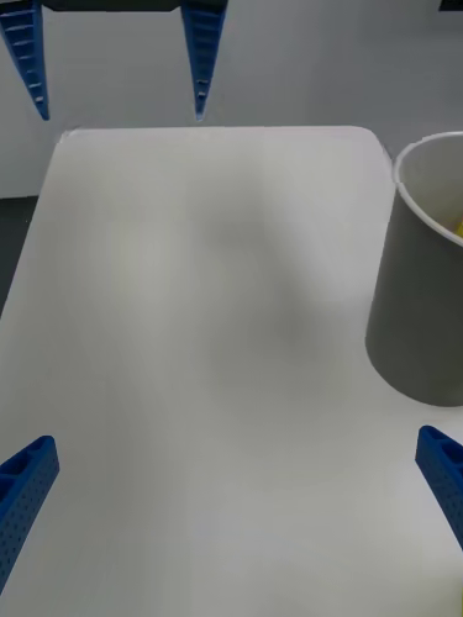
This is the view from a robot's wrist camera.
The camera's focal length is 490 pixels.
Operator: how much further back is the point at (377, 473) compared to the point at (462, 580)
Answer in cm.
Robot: 6.4
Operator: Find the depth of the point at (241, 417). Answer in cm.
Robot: 51.4
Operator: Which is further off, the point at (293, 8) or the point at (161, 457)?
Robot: point at (293, 8)
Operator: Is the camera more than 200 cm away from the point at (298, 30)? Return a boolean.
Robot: False
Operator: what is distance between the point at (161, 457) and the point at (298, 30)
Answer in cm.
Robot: 155.8
